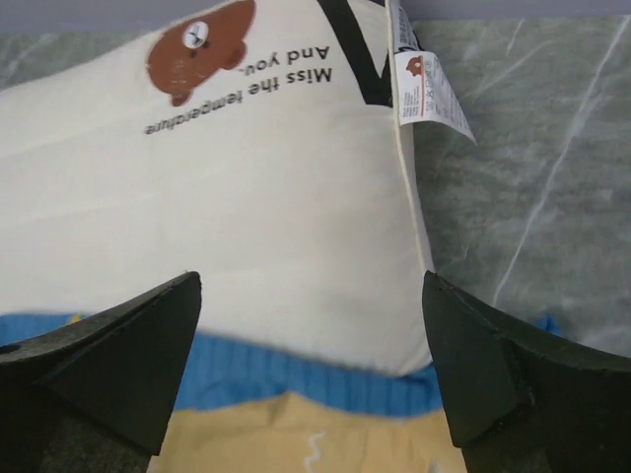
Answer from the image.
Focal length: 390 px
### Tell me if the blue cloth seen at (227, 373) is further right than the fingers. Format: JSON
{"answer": false}

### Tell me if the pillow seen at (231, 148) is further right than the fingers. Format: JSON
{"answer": false}

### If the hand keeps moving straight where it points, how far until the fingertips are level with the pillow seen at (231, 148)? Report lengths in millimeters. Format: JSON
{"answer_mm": 123}

